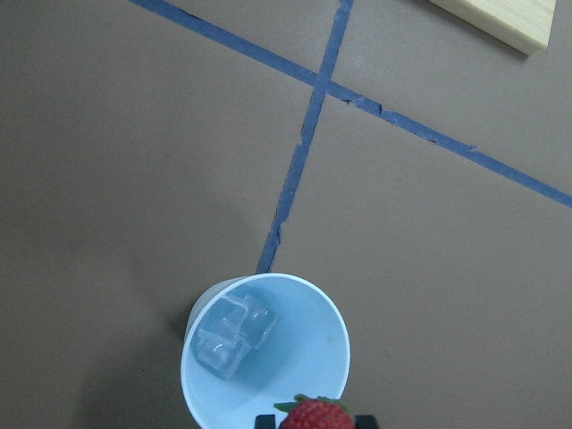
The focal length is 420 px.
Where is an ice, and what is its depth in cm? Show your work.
Pixel: (237, 325)
Endpoints: (205, 367), (256, 300)
Apparent span = √((256 - 205)² + (367 - 300)²) = 84 px
Actual span ≈ 4.9 cm
Distance = focal length · actual span / apparent span = 420 · 4.9 / 84 = 24.5 cm
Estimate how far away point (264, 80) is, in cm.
27.6
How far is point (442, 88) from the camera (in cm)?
32.1
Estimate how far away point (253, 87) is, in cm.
27.3
